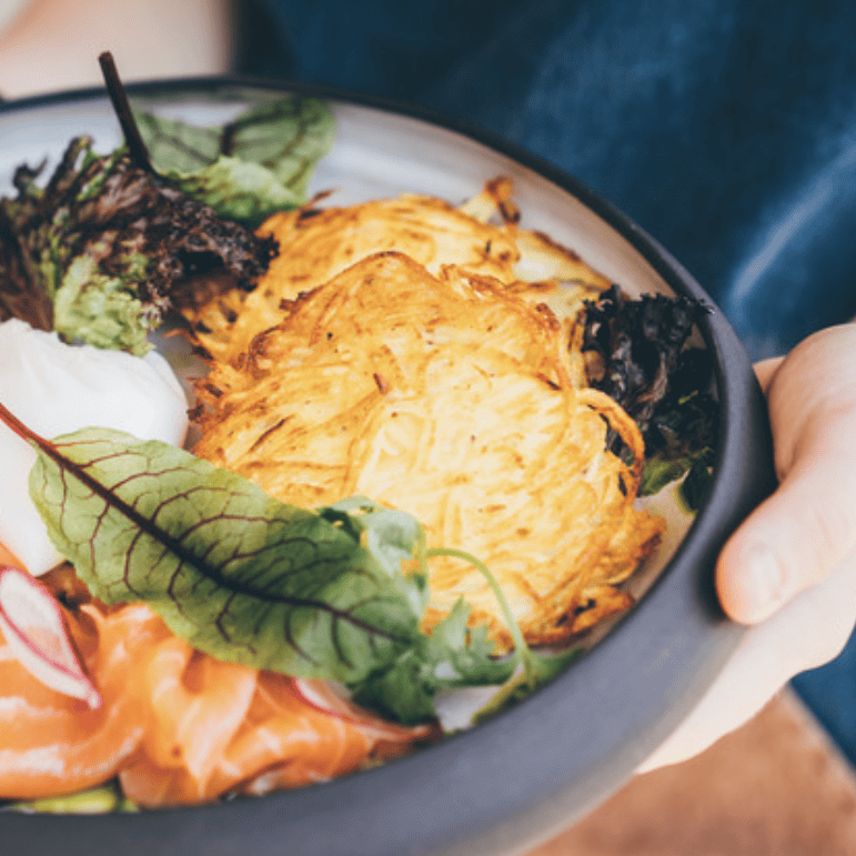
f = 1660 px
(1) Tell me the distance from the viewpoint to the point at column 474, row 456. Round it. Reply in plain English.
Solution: The range from the camera to the point at column 474, row 456 is 0.33 m.
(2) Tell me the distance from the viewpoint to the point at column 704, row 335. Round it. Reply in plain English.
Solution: The range from the camera to the point at column 704, row 335 is 0.34 m.
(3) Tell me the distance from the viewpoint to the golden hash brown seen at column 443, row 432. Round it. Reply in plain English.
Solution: The range from the camera to the golden hash brown seen at column 443, row 432 is 0.33 m.
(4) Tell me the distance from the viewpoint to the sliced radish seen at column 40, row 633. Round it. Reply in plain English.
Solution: The range from the camera to the sliced radish seen at column 40, row 633 is 0.32 m.
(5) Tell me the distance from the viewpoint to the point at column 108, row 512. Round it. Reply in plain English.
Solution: The range from the camera to the point at column 108, row 512 is 0.33 m.
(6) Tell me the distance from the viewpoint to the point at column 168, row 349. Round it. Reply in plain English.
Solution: The range from the camera to the point at column 168, row 349 is 0.40 m.
